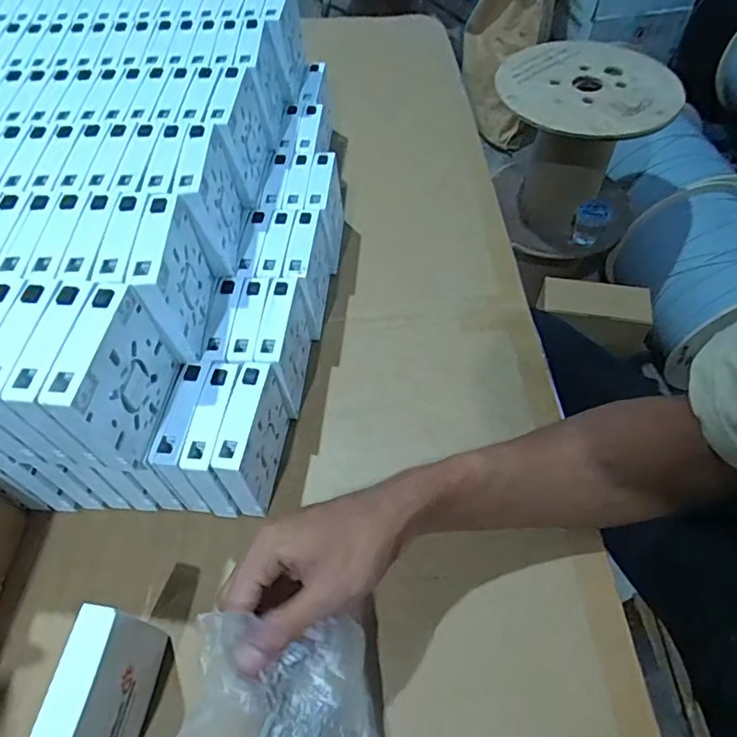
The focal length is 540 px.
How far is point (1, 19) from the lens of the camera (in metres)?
0.541

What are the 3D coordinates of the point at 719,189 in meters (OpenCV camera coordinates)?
(0.795, -0.405, 1.230)

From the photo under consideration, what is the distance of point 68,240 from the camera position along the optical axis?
1.170 ft

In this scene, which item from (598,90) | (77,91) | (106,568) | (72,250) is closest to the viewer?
(72,250)

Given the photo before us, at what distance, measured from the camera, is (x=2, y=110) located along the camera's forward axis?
455mm

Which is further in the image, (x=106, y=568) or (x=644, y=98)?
(x=644, y=98)

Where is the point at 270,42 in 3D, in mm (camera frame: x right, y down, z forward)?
(-95, -318, 530)

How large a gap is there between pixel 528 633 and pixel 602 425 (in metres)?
0.148

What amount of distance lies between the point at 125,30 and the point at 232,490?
0.449m

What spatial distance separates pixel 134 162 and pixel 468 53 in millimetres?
1845

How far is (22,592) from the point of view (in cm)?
39.9

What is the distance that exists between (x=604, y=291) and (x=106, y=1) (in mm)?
973

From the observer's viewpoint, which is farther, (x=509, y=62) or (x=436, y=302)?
(x=509, y=62)

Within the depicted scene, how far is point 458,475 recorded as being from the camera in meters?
0.346

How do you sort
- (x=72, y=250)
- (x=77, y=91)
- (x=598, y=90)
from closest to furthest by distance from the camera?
(x=72, y=250)
(x=77, y=91)
(x=598, y=90)

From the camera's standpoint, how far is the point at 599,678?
346 mm

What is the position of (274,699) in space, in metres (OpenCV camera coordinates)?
(-0.052, 0.182, 0.300)

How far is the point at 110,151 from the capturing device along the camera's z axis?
413mm

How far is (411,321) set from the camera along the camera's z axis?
1.719ft

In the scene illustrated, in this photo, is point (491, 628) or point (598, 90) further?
point (598, 90)

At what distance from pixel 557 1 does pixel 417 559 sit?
186.2cm

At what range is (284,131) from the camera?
567mm

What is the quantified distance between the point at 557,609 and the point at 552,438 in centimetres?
11.7
